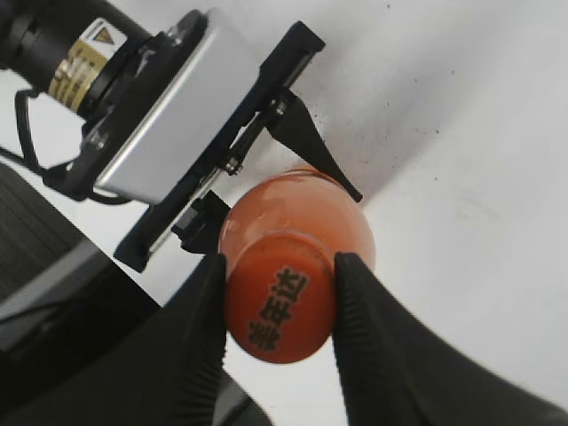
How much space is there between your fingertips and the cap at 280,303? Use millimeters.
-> 14 mm
